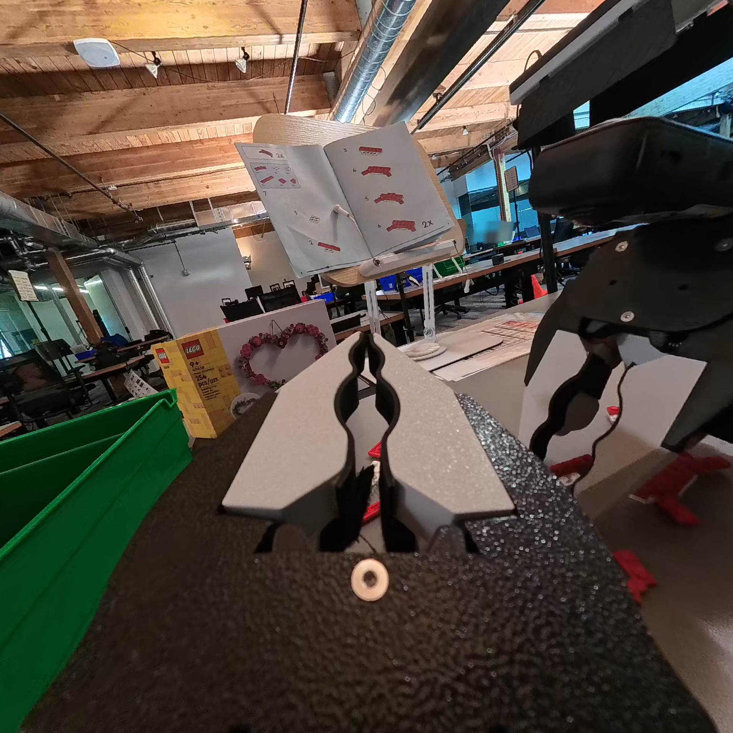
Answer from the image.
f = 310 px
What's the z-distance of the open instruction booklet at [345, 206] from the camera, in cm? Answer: About 42.0 cm.
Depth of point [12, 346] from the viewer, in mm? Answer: About 4952 mm.
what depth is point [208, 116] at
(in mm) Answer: About 3596 mm.
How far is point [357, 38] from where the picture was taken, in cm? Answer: About 298.2 cm.
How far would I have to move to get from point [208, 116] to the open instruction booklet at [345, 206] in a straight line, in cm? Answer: About 455.2 cm.
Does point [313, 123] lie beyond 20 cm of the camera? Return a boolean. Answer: True
